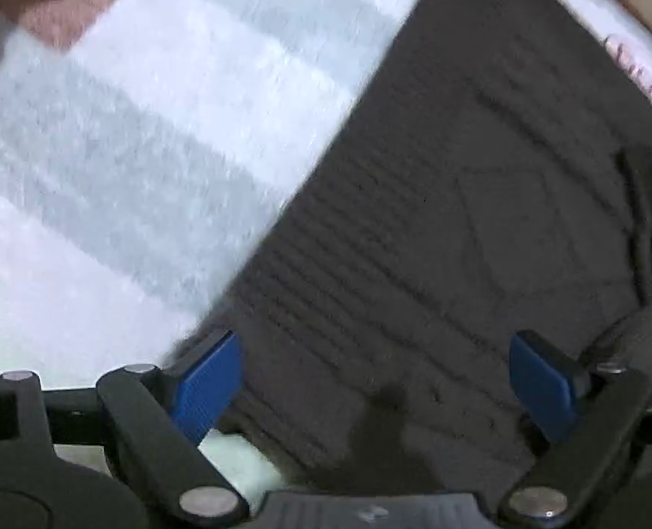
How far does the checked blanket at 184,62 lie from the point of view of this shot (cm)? 22.1 centimeters
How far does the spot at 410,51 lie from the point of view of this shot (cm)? 27.6 centimeters
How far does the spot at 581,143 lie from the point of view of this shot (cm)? 32.2 centimeters
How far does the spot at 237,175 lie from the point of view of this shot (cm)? 22.0 centimeters
